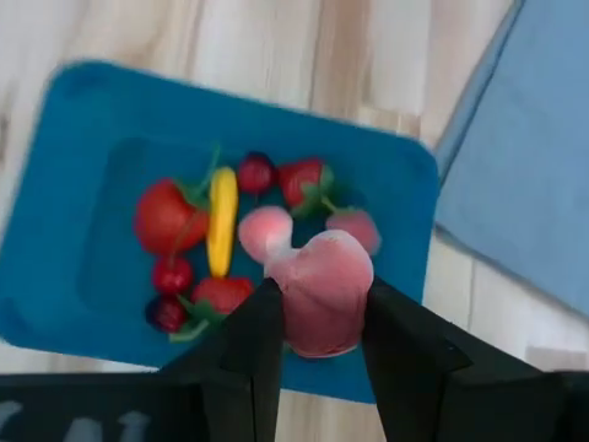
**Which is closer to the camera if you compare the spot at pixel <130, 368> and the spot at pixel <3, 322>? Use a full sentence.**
Of the spot at pixel <130, 368> and the spot at pixel <3, 322>, the camera is closer to the spot at pixel <3, 322>.

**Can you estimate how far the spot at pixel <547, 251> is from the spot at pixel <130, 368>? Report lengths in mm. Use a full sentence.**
The segment joining the spot at pixel <130, 368> and the spot at pixel <547, 251> has a length of 277 millimetres.

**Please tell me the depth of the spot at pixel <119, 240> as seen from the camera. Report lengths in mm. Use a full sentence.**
The spot at pixel <119, 240> appears at a camera distance of 227 millimetres.

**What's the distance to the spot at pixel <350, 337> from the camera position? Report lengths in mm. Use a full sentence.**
The photo places the spot at pixel <350, 337> at a depth of 99 millimetres.

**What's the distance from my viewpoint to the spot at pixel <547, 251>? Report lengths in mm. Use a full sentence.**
The depth at the spot at pixel <547, 251> is 274 millimetres.

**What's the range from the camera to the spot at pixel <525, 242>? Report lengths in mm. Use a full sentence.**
By my estimate, the spot at pixel <525, 242> is 271 millimetres from the camera.

